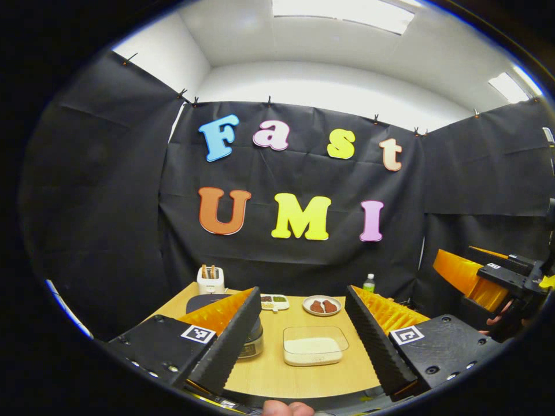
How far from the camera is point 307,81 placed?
4.144 ft

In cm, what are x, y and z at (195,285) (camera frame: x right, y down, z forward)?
(-46.6, 46.6, 86.3)

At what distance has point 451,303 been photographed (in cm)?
60.9

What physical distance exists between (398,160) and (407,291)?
1.033m

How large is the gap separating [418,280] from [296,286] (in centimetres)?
84.8

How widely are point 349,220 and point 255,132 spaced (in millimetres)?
854

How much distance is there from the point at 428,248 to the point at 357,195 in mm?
642

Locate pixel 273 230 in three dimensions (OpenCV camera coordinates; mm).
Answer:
(-27, 150, 1069)

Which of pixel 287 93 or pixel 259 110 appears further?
pixel 287 93

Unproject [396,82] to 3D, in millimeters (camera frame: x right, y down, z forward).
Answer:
(1160, -1554, 1209)

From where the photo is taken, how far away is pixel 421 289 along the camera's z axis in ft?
2.794

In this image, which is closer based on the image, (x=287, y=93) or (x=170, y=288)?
(x=170, y=288)

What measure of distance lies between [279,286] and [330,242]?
44.4cm

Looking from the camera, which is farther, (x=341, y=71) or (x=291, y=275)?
(x=341, y=71)

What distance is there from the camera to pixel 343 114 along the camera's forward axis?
107.2 centimetres

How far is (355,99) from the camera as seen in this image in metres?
1.170

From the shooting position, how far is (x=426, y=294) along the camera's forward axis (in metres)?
0.811

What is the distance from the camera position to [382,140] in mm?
1026

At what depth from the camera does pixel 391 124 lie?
1.044m

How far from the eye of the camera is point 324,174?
106.7 cm

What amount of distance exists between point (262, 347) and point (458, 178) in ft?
5.141
